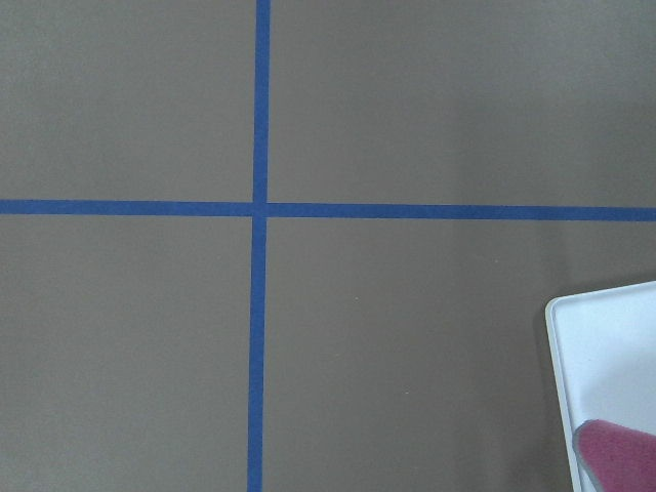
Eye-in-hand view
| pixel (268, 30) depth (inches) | 13.3 |
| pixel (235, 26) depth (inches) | 13.2 |
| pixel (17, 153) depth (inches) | 12.8 |
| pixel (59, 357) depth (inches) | 12.6 |
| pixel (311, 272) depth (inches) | 13.0 |
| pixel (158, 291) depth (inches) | 12.8 |
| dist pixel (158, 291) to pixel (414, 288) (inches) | 6.9 |
